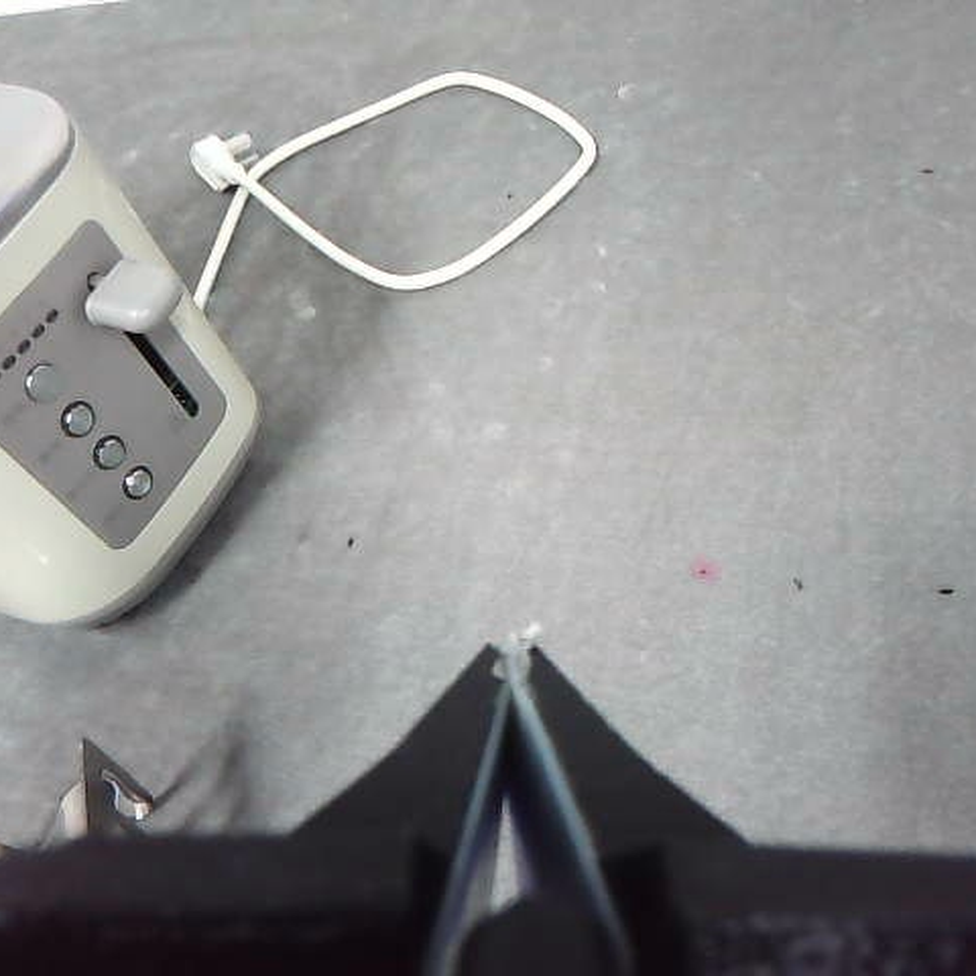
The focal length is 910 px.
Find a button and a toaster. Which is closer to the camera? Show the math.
Button: pixel (137, 482), depth ≈ 37.7 cm
Toaster: pixel (59, 415), depth ≈ 33.8 cm
Compare the depths: 33.8 < 37.7
Answer: toaster
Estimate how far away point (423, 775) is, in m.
0.090
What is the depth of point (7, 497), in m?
0.332
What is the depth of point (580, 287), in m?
0.482
